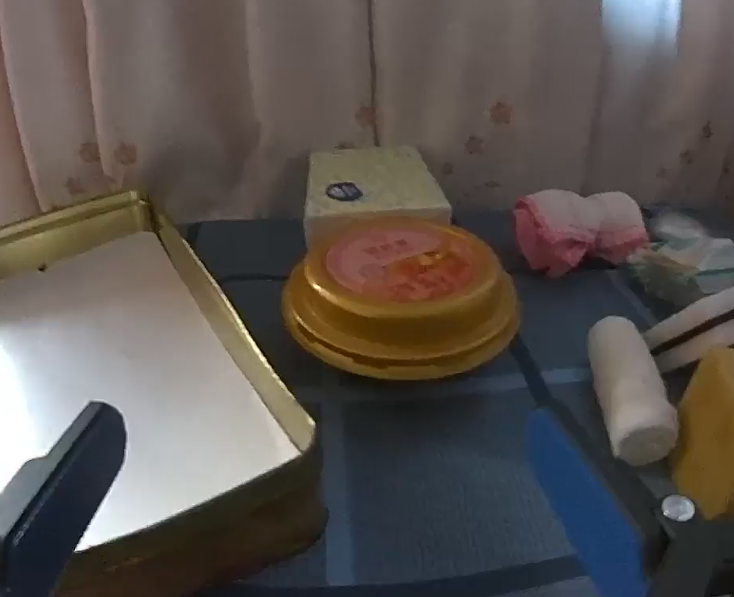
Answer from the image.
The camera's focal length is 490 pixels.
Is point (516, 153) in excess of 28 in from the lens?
no
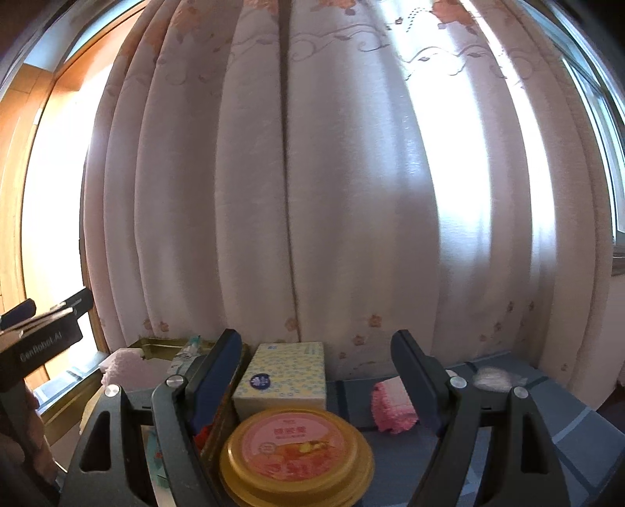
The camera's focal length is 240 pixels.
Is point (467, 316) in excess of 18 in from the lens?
no
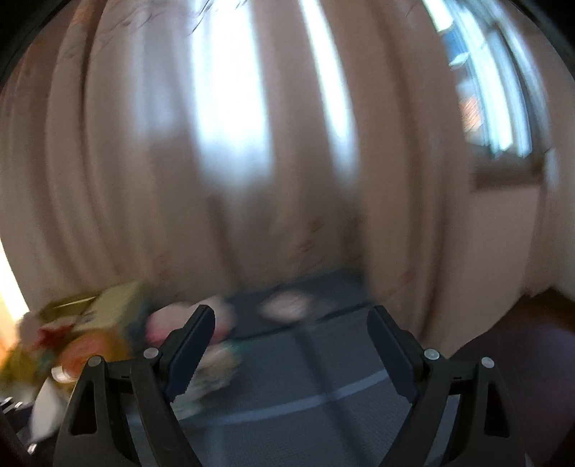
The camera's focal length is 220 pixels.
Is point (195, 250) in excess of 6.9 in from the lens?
yes
